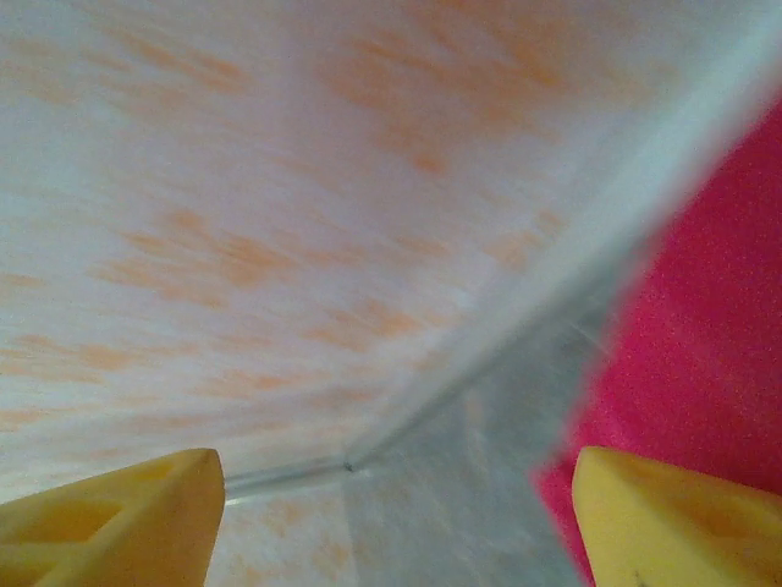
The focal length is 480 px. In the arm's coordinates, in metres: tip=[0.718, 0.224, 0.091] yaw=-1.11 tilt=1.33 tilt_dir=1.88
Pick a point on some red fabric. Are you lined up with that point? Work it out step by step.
Red fabric: pixel (686, 394)
Spot straight below the gripper: (637, 428)
Error right in the image ≈ 0.010 m
Error up in the image ≈ 0.014 m
Image right, in the arm's axes = (cos(yaw), sin(yaw)) = (cos(-1.11), sin(-1.11)) = (0.445, -0.896)
Image up, in the arm's axes = (-sin(yaw), cos(yaw)) = (0.896, 0.445)
Move = error right × image right + error up × image up = 0.010 × (0.445, -0.896) + 0.014 × (0.896, 0.445) = (0.017, -0.003) m
New position = tip + move = (0.718, 0.224) + (0.017, -0.003) = (0.735, 0.221) m
Length of the move = √(0.017² + (-0.003)²) = 0.017 m
Lined up (within 0.02 m)? 0.017 < 0.02, so yes
